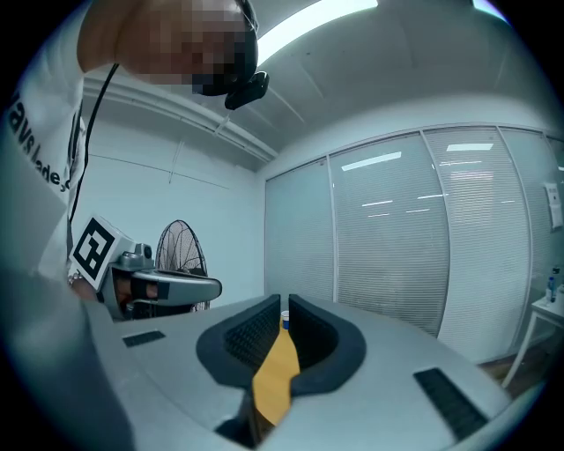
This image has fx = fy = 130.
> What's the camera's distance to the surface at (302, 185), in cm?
174.3 cm.
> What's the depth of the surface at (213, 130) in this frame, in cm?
Estimated at 140.8 cm.
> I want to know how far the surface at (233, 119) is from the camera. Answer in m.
That's 1.856 m.
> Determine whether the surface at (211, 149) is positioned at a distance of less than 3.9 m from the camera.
yes
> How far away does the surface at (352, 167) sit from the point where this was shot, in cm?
Somewhere near 133.2 cm.
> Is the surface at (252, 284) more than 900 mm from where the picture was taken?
yes
